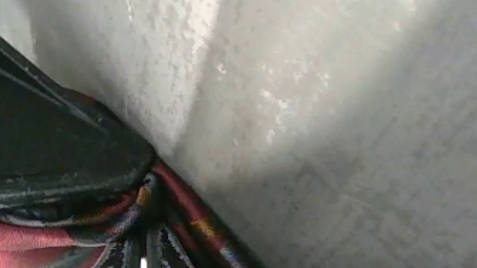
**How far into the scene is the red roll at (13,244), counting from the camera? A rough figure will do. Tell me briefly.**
Measured from the camera, the red roll at (13,244) is 5 inches away.

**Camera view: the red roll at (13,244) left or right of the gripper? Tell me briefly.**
To reach the red roll at (13,244), the hand has to go left.

